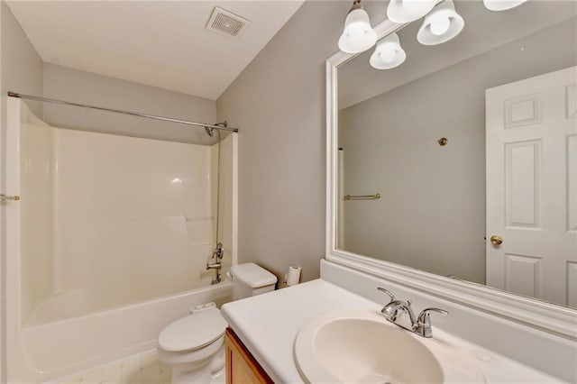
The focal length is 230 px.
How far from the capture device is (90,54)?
186 cm

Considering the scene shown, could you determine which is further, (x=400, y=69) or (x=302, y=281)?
(x=302, y=281)

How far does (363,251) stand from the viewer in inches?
39.7

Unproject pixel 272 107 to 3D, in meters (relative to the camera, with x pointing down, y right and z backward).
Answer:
(-0.60, -0.11, -1.61)

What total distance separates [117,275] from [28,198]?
95 centimetres

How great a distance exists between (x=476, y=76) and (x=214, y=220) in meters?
2.49

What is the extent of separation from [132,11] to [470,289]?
218cm

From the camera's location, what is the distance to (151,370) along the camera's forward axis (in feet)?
4.98

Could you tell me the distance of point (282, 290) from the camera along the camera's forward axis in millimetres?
938

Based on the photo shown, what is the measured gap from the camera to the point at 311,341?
60 cm

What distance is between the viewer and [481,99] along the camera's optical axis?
2.28 feet

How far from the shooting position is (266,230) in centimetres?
169

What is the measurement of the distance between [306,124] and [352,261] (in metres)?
0.79

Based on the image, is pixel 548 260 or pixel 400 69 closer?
pixel 548 260

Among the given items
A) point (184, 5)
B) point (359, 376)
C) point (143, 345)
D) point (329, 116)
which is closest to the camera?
point (359, 376)

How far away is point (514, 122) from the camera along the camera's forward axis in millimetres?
626

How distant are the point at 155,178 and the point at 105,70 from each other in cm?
106

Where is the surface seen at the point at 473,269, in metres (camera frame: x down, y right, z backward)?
(0.23, 0.56, -0.69)

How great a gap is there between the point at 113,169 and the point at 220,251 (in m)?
1.31

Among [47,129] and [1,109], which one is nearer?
[1,109]

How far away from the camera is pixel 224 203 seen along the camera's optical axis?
92.8 inches

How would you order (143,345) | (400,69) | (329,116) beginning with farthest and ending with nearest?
(143,345) → (329,116) → (400,69)

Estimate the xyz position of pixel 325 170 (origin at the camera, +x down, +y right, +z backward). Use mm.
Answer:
(-111, 192, -1189)
